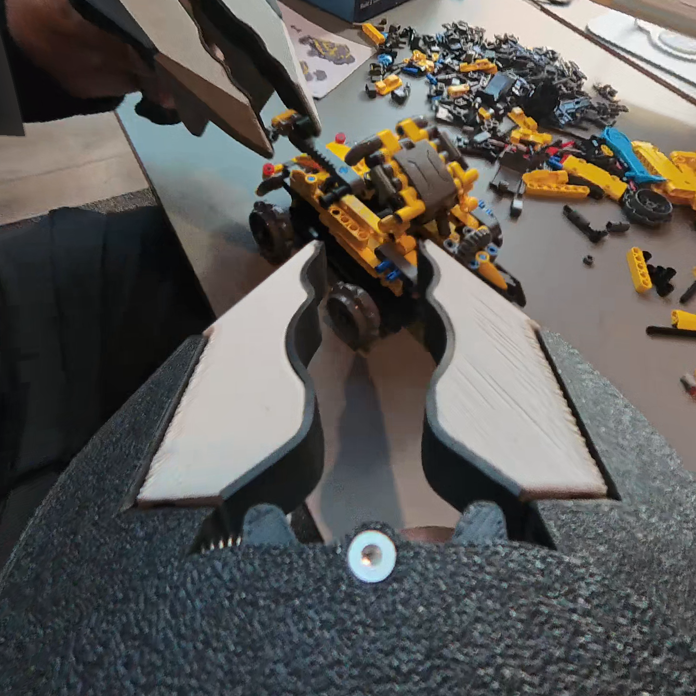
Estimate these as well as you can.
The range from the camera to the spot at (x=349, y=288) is 23 centimetres.
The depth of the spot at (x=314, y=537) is 22 centimetres.
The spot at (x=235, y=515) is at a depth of 7 centimetres.
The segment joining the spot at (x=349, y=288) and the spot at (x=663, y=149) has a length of 40 centimetres.
